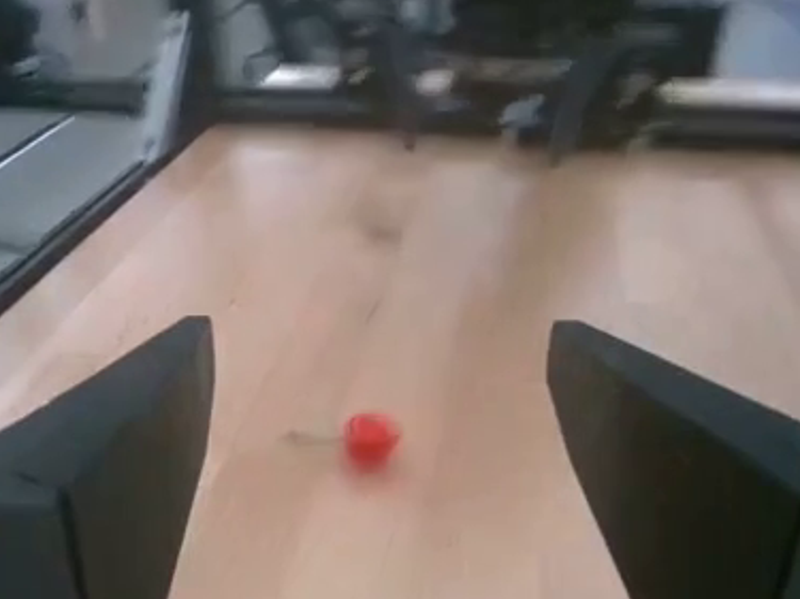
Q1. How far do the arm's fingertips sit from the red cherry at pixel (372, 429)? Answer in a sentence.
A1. Measured at the fingertips, my distance to the red cherry at pixel (372, 429) is 0.212 m.

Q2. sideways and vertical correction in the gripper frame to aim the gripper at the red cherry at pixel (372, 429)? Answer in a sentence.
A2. To center the red cherry at pixel (372, 429) on the tool axis, the gripper moves 0.017 m to the right and 0.129 m down.

